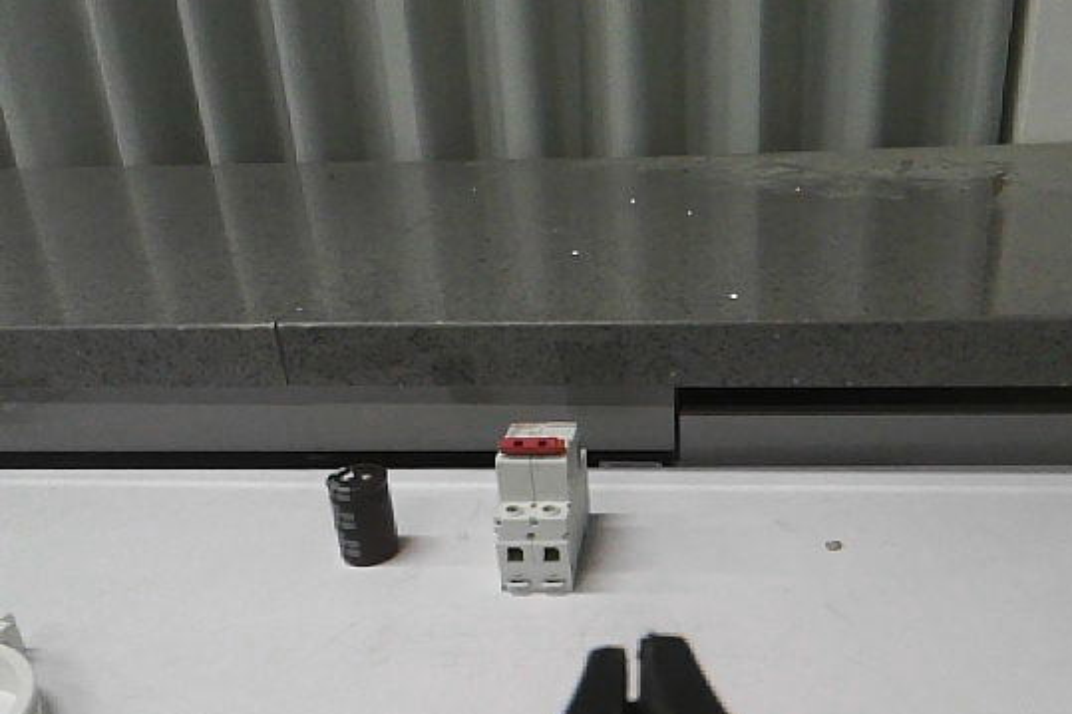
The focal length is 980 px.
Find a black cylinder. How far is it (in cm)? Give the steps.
Position in the image: (364, 514)
Opposite edges: (353, 467), (373, 566)
Size in the image = sqrt((373 - 353)**2 + (566 - 467)**2) = 101 px
Physical size ~ 5.3 cm
Depth = focal length * physical size / size in the image = 980 * 5.3 / 101 = 51.4 cm
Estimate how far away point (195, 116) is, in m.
1.105
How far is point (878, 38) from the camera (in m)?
0.974
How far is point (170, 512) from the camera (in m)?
0.570
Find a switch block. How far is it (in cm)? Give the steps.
Position in the image: (541, 510)
Opposite edges: (541, 422), (541, 591)
Size in the image = 591 - 422 = 169 px
Physical size ~ 8.4 cm
Depth = focal length * physical size / size in the image = 980 * 8.4 / 169 = 48.7 cm
